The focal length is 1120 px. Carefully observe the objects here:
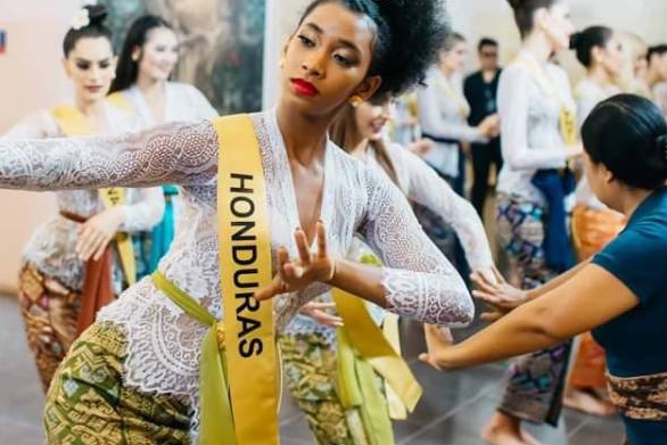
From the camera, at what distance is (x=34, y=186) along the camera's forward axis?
5.75ft

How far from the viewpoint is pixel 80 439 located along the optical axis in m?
2.03

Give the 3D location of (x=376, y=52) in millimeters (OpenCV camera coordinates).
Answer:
(80, -317, 2096)

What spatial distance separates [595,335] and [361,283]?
75 cm

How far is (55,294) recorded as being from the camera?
12.2 ft

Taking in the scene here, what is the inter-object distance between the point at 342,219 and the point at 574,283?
1.73ft

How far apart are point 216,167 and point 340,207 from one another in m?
0.29

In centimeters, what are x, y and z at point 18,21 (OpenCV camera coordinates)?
(-193, -124, 675)

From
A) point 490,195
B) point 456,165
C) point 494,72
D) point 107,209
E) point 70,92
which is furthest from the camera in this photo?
point 490,195

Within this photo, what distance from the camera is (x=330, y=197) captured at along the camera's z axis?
6.97ft

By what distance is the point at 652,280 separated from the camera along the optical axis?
2.33 m

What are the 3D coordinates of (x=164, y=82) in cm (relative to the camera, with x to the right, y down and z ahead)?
(-64, -53, 420)

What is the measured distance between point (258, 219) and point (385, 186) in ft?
1.36

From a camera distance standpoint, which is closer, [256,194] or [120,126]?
[256,194]

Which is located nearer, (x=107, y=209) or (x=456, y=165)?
(x=107, y=209)

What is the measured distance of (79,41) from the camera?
3.81 meters

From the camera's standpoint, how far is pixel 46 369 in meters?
3.78

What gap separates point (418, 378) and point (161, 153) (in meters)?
3.97

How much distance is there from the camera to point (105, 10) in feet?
13.1

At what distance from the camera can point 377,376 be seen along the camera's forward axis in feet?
10.7

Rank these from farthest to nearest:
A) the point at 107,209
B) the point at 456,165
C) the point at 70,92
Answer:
the point at 456,165 → the point at 70,92 → the point at 107,209

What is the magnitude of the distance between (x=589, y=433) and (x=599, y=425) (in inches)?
6.0

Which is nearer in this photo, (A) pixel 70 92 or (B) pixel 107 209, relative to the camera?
(B) pixel 107 209
